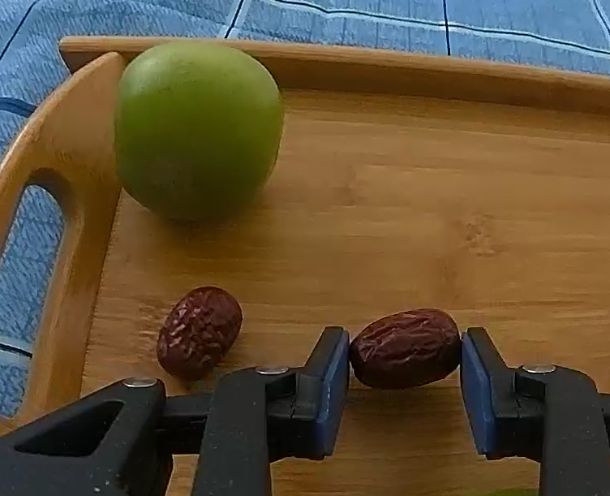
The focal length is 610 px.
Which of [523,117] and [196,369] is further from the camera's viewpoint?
[523,117]

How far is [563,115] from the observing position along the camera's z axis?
0.843 ft

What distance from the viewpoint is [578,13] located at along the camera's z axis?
0.331m

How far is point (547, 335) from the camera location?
7.42 inches

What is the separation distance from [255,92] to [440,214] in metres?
0.082

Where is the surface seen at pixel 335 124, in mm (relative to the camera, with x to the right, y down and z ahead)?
(12, -50, 241)

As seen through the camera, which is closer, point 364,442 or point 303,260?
point 364,442

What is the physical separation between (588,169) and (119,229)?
0.622 ft

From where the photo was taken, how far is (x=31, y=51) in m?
0.259

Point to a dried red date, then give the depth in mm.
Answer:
(404,358), 151 mm

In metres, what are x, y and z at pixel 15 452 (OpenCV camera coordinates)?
(-0.041, 0.029, 0.074)

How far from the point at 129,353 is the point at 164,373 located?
13 millimetres

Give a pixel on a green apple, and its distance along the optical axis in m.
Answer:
(198, 131), 0.174 m

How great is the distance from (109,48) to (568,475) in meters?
0.235

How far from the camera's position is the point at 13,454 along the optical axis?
74 mm

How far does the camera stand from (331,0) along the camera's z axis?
306 mm

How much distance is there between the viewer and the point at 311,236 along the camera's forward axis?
0.682 ft

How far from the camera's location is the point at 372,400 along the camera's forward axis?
0.173 meters

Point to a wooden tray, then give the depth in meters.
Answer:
[492, 204], 0.221 meters

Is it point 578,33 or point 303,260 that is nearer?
point 303,260
